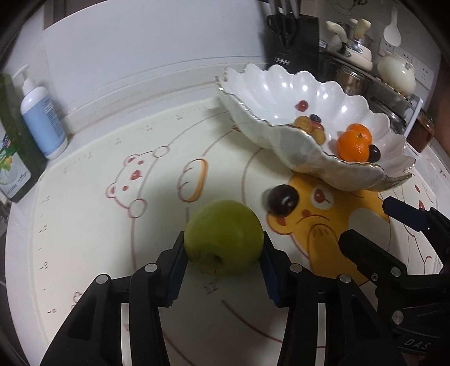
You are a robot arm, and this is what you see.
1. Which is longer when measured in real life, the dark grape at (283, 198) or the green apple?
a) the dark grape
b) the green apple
b
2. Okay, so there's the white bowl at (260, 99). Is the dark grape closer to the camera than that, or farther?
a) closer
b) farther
a
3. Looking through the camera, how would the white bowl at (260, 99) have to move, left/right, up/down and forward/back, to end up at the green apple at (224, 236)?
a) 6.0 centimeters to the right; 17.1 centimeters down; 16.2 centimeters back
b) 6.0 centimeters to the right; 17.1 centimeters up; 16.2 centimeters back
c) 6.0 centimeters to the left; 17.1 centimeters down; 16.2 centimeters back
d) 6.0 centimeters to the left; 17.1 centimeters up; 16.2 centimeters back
c
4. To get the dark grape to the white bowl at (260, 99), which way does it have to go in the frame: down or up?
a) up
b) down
a
